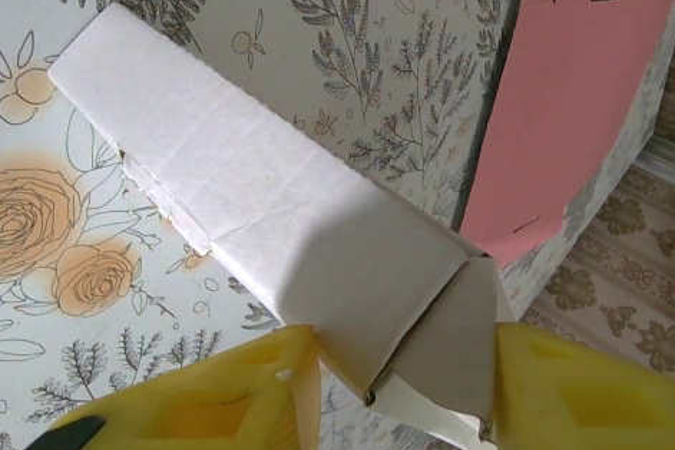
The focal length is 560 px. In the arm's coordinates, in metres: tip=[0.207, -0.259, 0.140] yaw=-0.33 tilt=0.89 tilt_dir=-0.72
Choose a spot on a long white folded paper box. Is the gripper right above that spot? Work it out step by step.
Long white folded paper box: at (254, 182)
Going straight down, the gripper lands at: (405, 351)
Offset right in the picture ≈ 0.005 m (measured parallel to the ground, though from here the point appears left of the landing spot)
Offset up in the picture ≈ 0.008 m
Picture right, in the arm's axes = (cos(yaw), sin(yaw)) = (cos(-0.33), sin(-0.33)) = (0.946, -0.324)
Picture up, in the arm's axes = (-sin(yaw), cos(yaw)) = (0.324, 0.946)
Move = offset right · picture right + offset up · picture up = 0.005 · (0.946, -0.324) + 0.008 · (0.324, 0.946) = (0.007, 0.006) m
New position = tip + move = (0.207, -0.259) + (0.007, 0.006) = (0.214, -0.253) m
Length of the move = √(0.007² + 0.006²) = 0.009 m
Lined up (within 0.02 m)? 0.009 < 0.02, so yes
